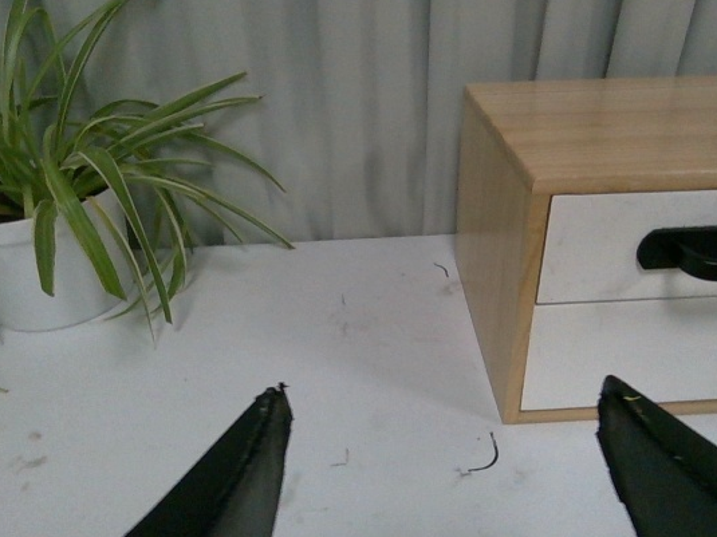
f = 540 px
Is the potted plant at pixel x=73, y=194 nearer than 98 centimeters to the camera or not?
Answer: yes
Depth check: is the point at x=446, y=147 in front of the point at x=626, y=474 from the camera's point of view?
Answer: no
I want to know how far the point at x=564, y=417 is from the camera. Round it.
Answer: Somewhere near 41 centimeters.
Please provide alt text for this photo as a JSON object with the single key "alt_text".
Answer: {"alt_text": "A leafy potted plant and a wooden cabinet with white fronts on a marked white surface, with a pale curtain behind and dark gripper fingers in the foreground."}
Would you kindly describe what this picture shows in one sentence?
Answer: The picture shows a white surface bearing dark marks, with a green plant in a white pot on the left, a wooden box-like unit with white fronts and a black handle on the right, a pale curtain behind, and two dark gripper fingers at the lower edge.
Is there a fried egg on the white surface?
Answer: No, there is no fried egg on the white surface.
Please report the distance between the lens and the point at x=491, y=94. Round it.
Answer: 48 centimeters from the camera.
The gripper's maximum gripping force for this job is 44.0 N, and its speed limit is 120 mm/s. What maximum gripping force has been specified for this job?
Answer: The specified maximum gripping force is 44.0 N.
